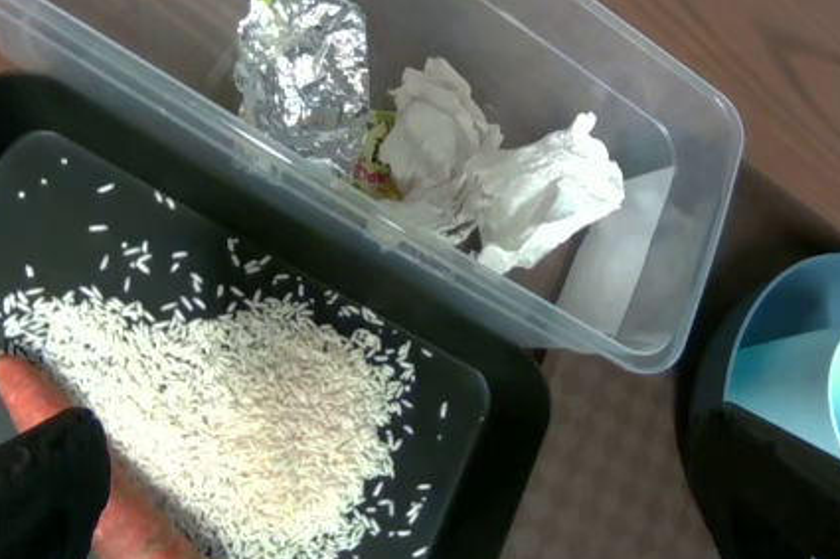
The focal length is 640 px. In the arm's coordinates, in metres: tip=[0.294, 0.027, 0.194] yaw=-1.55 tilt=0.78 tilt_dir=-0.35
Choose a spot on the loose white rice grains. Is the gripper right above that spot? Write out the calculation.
Loose white rice grains: pixel (252, 409)
Spot straight below the gripper: (234, 401)
Offset right in the picture ≈ 0.007 m
Offset up in the picture ≈ -0.003 m
Picture right, in the arm's axes = (cos(yaw), sin(yaw)) = (cos(-1.55), sin(-1.55)) = (0.021, -1.000)
Picture up, in the arm's axes = (-sin(yaw), cos(yaw)) = (1.000, 0.021)
Move = offset right × picture right + offset up × picture up = 0.007 × (0.021, -1.000) + (-0.003) × (1.000, 0.021) = (-0.003, -0.007) m
New position = tip + move = (0.294, 0.027) + (-0.003, -0.007) = (0.291, 0.020) m
Distance to move = √((-0.003)² + (-0.007)²) = 0.008 m
Lined up (within 0.02 m)? 0.008 < 0.02, so yes
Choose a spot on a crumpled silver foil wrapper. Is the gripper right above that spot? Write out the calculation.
Crumpled silver foil wrapper: pixel (301, 64)
Spot straight below the gripper: (234, 401)
Offset right in the picture ≈ 0.014 m
Offset up in the picture ≈ 0.146 m
Picture right, in the arm's axes = (cos(yaw), sin(yaw)) = (cos(-1.55), sin(-1.55)) = (0.021, -1.000)
Picture up, in the arm's axes = (-sin(yaw), cos(yaw)) = (1.000, 0.021)
Move = offset right × picture right + offset up × picture up = 0.014 × (0.021, -1.000) + 0.146 × (1.000, 0.021) = (0.146, -0.011) m
New position = tip + move = (0.294, 0.027) + (0.146, -0.011) = (0.440, 0.016) m
Distance to move = √(0.146² + (-0.011)²) = 0.146 m
Lined up (within 0.02 m)? 0.146 ≥ 0.02, so no
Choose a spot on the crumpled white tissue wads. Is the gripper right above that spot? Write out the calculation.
Crumpled white tissue wads: pixel (508, 170)
Spot straight below the gripper: (234, 401)
Offset right in the picture ≈ 0.104 m
Offset up in the picture ≈ 0.100 m
Picture right, in the arm's axes = (cos(yaw), sin(yaw)) = (cos(-1.55), sin(-1.55)) = (0.021, -1.000)
Picture up, in the arm's axes = (-sin(yaw), cos(yaw)) = (1.000, 0.021)
Move = offset right × picture right + offset up × picture up = 0.104 × (0.021, -1.000) + 0.100 × (1.000, 0.021) = (0.102, -0.102) m
New position = tip + move = (0.294, 0.027) + (0.102, -0.102) = (0.396, -0.075) m
Distance to move = √(0.102² + (-0.102)²) = 0.144 m
Lined up (within 0.02 m)? 0.144 ≥ 0.02, so no
